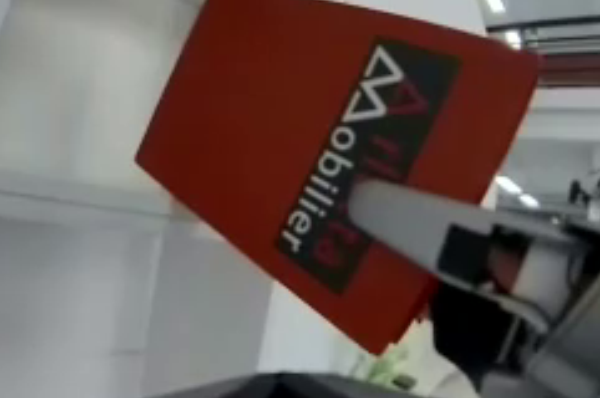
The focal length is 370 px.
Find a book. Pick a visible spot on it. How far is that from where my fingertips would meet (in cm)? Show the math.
Where the fingertips would meet: pixel (284, 359), depth: about 11.0 cm
Book: pixel (312, 155), depth: about 20.1 cm
Ahead = object depth - fingertip depth = 20.1 - 11.0 = 9.1 cm
Right of the fingertips: about 2.1 cm
Down from the fingertips: about -7.1 cm
Straight-line distance = sqrt(ahead^2 + right^2 + down^2) = sqrt(9.1^2 + 2.1^2 + (-7.1)^2) = 11.7 cm
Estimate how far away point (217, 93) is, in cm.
24.9
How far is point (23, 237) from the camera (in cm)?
41.3
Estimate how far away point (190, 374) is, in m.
0.446
